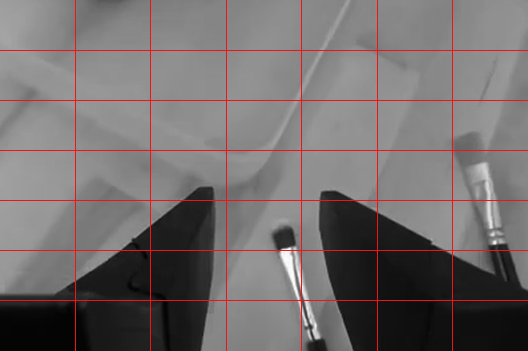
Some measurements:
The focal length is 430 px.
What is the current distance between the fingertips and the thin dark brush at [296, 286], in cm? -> I estimate 10.3 centimeters.
